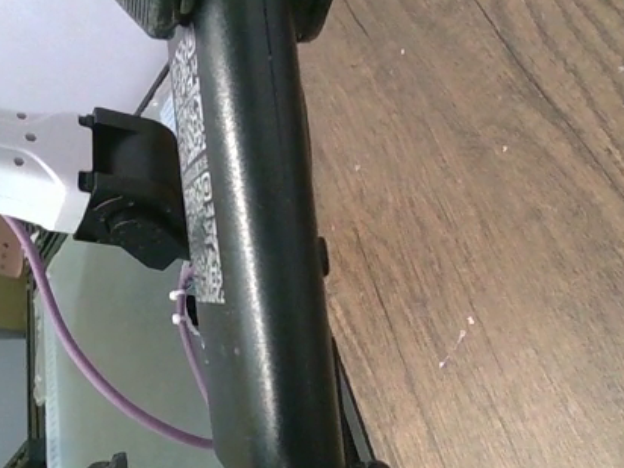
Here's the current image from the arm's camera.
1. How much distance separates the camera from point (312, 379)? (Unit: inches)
2.9 inches
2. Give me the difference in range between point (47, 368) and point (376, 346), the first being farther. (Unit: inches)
16.3 inches
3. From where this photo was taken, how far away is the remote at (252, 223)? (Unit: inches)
2.9 inches
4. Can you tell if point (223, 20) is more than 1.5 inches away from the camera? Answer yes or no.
yes
